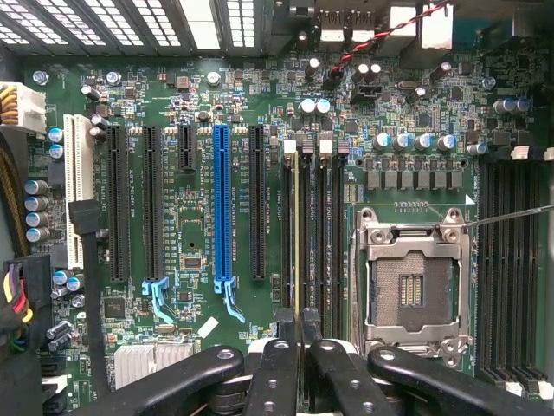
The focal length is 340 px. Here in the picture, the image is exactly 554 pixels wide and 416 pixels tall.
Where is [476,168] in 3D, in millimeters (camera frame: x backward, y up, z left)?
(-218, 28, -129)

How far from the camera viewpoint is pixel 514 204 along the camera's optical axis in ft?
0.71

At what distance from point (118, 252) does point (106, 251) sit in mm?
11

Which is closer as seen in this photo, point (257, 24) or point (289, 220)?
point (257, 24)

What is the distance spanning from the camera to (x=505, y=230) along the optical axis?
8.55 inches

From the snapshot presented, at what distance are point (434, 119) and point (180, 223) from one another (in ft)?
0.56

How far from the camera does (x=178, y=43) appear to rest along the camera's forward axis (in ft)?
0.62

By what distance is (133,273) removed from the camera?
208 millimetres

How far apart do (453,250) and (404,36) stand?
130mm

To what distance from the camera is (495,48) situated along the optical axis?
20.7 cm

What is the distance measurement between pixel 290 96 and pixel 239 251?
0.10 m

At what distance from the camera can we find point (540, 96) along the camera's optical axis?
0.22 meters

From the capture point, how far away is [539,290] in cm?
22.2

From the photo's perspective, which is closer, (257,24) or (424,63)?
(257,24)

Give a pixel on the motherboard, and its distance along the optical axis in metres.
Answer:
(181, 87), 0.205 metres

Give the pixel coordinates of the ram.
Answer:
[298,234]

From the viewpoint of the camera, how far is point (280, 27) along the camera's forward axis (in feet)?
0.65

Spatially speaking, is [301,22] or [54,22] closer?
[54,22]

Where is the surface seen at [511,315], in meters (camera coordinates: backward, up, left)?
(-0.218, -0.067, -0.152)
